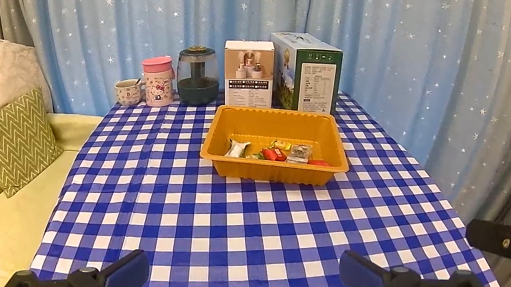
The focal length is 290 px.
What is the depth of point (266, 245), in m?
0.448
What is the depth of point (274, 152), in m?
0.590
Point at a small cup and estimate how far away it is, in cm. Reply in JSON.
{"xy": [129, 91], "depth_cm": 81.2}
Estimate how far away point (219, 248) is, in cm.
44.2
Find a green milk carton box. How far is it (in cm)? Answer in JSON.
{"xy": [307, 65], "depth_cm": 66.9}
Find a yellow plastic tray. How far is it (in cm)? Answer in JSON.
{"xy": [259, 127], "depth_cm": 68.3}
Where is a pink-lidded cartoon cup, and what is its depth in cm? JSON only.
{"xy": [158, 69], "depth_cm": 77.7}
